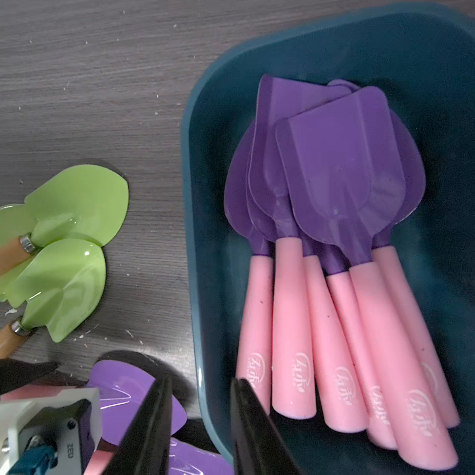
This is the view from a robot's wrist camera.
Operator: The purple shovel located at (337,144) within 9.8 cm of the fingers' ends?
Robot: No
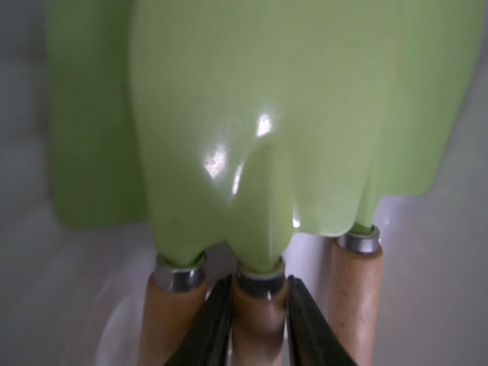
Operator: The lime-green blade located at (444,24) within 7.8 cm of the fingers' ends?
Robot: No
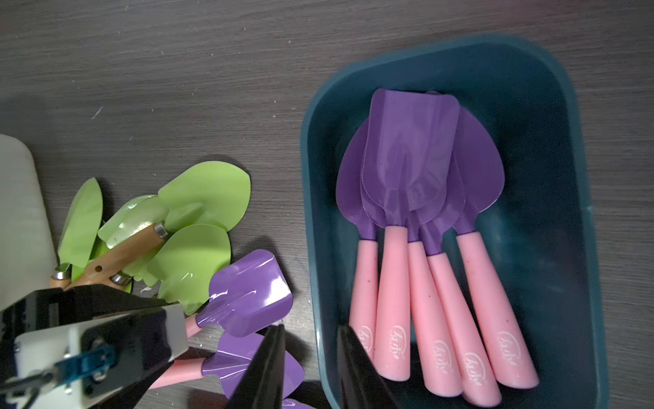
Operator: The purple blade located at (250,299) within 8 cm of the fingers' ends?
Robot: No
